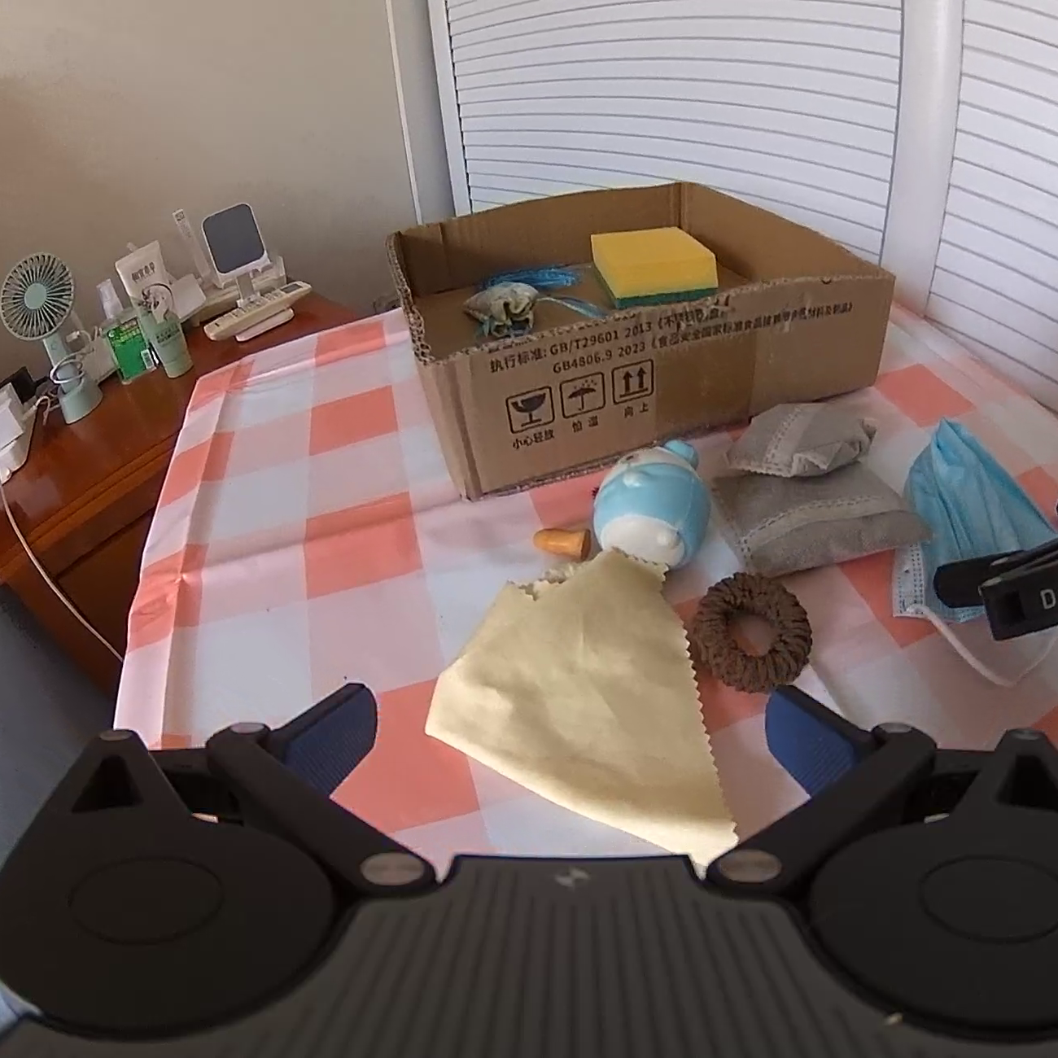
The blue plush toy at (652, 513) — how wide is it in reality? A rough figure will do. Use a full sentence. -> A gripper closing on the blue plush toy at (652, 513) needs an opening of about 4 centimeters.
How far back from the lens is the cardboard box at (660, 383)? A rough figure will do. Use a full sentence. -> The cardboard box at (660, 383) has a depth from the camera of 27 centimeters.
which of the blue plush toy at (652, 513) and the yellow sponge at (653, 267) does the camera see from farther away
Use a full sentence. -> Comparing how far the blue plush toy at (652, 513) and the yellow sponge at (653, 267) are from the camera, the farther is the yellow sponge.
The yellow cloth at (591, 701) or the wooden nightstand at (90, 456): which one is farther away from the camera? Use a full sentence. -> Depth comparison of the yellow cloth at (591, 701) and the wooden nightstand at (90, 456): the farther is the wooden nightstand.
